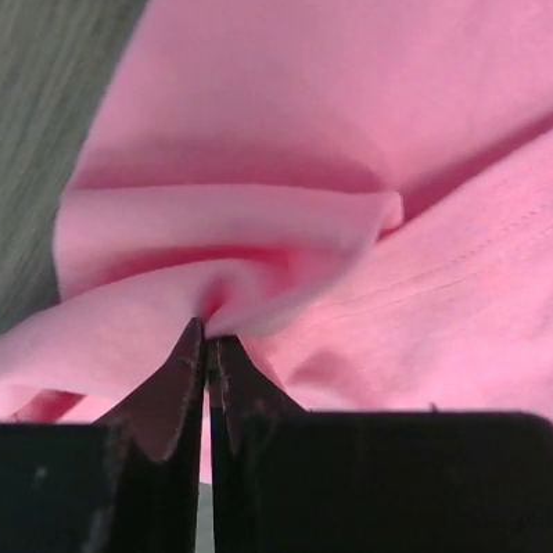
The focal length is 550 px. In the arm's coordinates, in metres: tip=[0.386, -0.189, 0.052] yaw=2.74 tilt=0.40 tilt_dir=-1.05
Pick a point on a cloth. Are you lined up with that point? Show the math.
Cloth: at (374, 151)
Spot straight below the gripper: (216, 319)
Error right in the image ≈ 0.034 m
Error up in the image ≈ 0.045 m
Image right, in the arm's axes = (cos(yaw), sin(yaw)) = (cos(2.74), sin(2.74)) = (-0.920, 0.391)
Image up, in the arm's axes = (-sin(yaw), cos(yaw)) = (-0.391, -0.920)
Move = error right · image right + error up · image up = 0.034 · (-0.920, 0.391) + 0.045 · (-0.391, -0.920) = (-0.049, -0.028) m
Target = tip + move = (0.386, -0.189) + (-0.049, -0.028) = (0.337, -0.217) m
Distance to move = √((-0.049)² + (-0.028)²) = 0.056 m
Lined up (within 0.02 m)? 0.056 ≥ 0.02, so no
